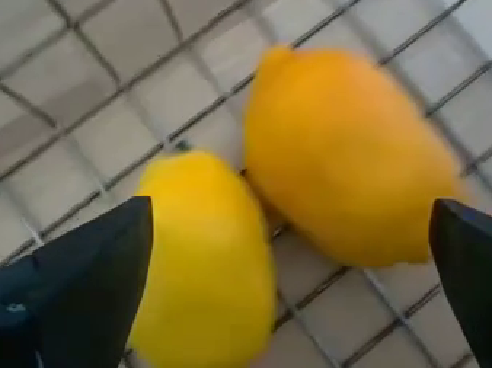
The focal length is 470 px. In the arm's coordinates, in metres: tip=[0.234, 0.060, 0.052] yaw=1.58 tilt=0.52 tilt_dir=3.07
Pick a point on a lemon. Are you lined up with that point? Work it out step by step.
Lemon: at (198, 264)
Spot straight below the gripper: (262, 219)
Offset right in the image: about -0.019 m
Offset up in the image: about -0.013 m
Image right, in the arm's axes = (cos(yaw), sin(yaw)) = (cos(1.58), sin(1.58)) = (-0.009, 1.000)
Image up, in the arm's axes = (-sin(yaw), cos(yaw)) = (-1.000, -0.009)
Move = offset right * image right + offset up * image up = -0.019 * (-0.009, 1.000) + (-0.013) * (-1.000, -0.009) = (0.013, -0.019) m
Goal = tip + move = (0.234, 0.060) + (0.013, -0.019) = (0.247, 0.041) m
Distance to move = sqrt(0.013^2 + (-0.019)^2) = 0.023 m
Lined up (within 0.02 m)? 0.023 >= 0.02, so no
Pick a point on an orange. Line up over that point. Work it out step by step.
Orange: at (348, 162)
Spot straight below the gripper: (262, 219)
Offset right in the image: about 0.022 m
Offset up in the image: about 0.015 m
Image right, in the arm's axes = (cos(yaw), sin(yaw)) = (cos(1.58), sin(1.58)) = (-0.009, 1.000)
Image up, in the arm's axes = (-sin(yaw), cos(yaw)) = (-1.000, -0.009)
Move = offset right * image right + offset up * image up = 0.022 * (-0.009, 1.000) + 0.015 * (-1.000, -0.009) = (-0.015, 0.022) m
Goal = tip + move = (0.234, 0.060) + (-0.015, 0.022) = (0.219, 0.082) m
Distance to move = sqrt((-0.015)^2 + 0.022^2) = 0.027 m
Lined up before the move (within 0.02 m)? 0.027 >= 0.02, so no
